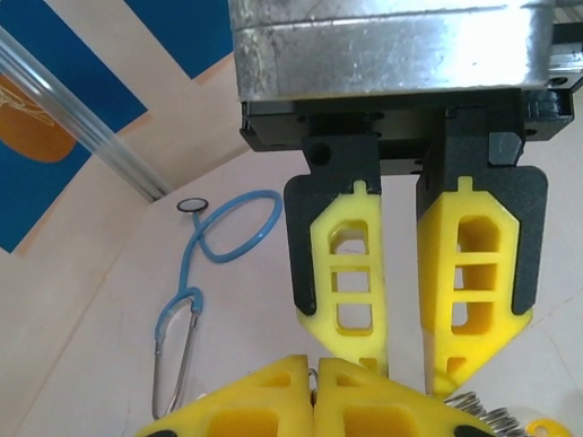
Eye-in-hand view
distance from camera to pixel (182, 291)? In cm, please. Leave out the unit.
52.5
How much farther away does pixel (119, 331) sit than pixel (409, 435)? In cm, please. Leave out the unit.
50.4
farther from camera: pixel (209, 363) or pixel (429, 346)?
pixel (209, 363)
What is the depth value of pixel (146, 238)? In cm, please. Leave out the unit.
73.7
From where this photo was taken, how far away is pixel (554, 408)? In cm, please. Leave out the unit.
21.6
